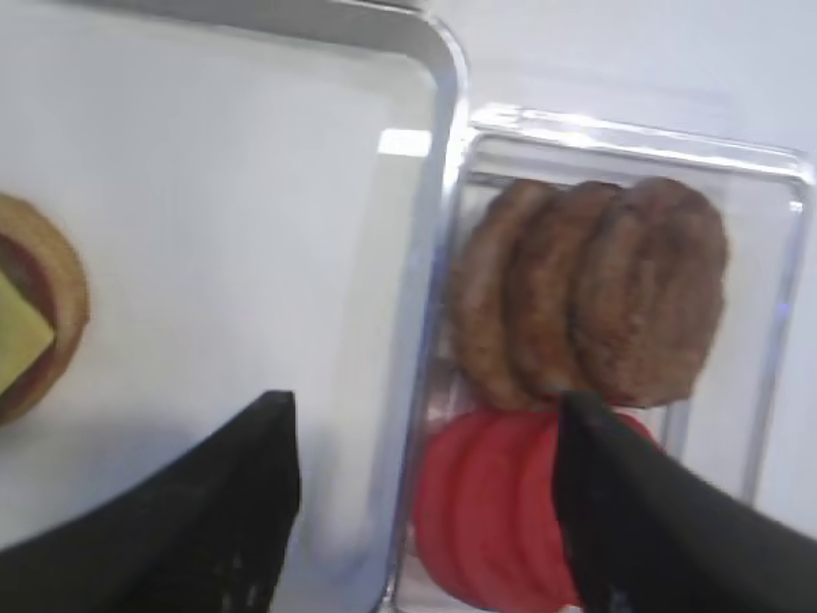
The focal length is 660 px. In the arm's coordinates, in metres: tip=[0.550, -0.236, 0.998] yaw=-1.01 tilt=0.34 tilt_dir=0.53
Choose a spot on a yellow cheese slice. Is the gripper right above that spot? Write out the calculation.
Yellow cheese slice: at (23, 332)
Going straight down, the gripper lands at: (422, 353)
Error right in the image ≈ -0.144 m
Error up in the image ≈ 0.010 m
Image right, in the arm's axes = (cos(yaw), sin(yaw)) = (cos(-1.01), sin(-1.01)) = (0.532, -0.847)
Image up, in the arm's axes = (-sin(yaw), cos(yaw)) = (0.847, 0.532)
Move = error right * image right + error up * image up = -0.144 * (0.532, -0.847) + 0.010 * (0.847, 0.532) = (-0.068, 0.127) m
Goal = tip + move = (0.550, -0.236) + (-0.068, 0.127) = (0.482, -0.109) m
Length of the move = sqrt((-0.068)^2 + 0.127^2) = 0.144 m
Lined up (within 0.02 m)? 0.144 >= 0.02, so no
